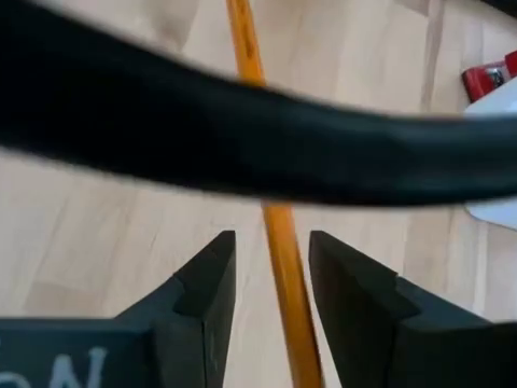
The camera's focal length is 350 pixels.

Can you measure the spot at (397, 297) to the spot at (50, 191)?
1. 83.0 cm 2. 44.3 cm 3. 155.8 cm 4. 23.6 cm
4
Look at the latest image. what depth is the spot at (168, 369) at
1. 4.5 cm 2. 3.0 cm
1
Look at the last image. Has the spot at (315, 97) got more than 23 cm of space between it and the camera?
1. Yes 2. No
1
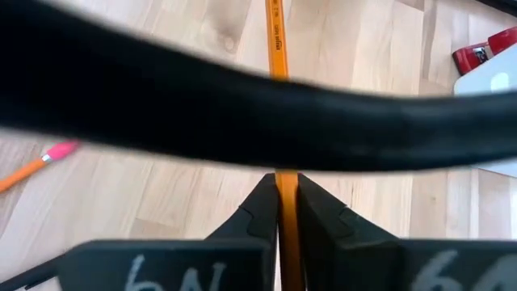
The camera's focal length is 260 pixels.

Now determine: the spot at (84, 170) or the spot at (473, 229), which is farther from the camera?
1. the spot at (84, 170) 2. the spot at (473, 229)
2
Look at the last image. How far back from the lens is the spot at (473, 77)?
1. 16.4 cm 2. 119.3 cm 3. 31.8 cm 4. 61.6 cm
3
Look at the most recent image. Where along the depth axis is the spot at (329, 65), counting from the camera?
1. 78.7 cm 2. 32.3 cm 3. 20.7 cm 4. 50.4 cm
2
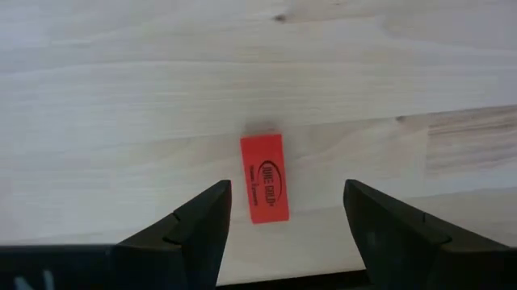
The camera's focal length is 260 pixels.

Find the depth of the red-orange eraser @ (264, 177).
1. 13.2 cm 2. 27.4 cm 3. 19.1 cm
1
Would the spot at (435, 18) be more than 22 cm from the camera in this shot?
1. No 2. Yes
1
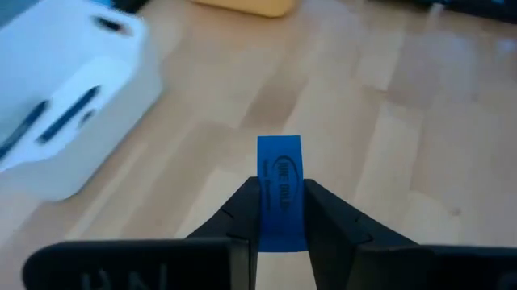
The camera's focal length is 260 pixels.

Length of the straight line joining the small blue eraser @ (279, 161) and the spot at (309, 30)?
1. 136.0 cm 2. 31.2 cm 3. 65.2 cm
2
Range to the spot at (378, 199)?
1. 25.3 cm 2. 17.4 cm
1
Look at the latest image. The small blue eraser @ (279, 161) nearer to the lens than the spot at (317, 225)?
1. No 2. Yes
1
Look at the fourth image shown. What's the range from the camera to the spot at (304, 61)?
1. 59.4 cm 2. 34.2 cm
2
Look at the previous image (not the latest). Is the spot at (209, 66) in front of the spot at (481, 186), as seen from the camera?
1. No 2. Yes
2
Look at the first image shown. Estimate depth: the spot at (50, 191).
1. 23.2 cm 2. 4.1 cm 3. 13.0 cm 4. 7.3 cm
1
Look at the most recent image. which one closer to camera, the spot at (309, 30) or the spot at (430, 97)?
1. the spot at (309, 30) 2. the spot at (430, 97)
2
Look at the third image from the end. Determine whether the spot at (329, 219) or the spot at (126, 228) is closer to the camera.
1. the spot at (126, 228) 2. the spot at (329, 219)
2
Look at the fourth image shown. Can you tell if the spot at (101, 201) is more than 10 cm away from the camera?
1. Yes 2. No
1
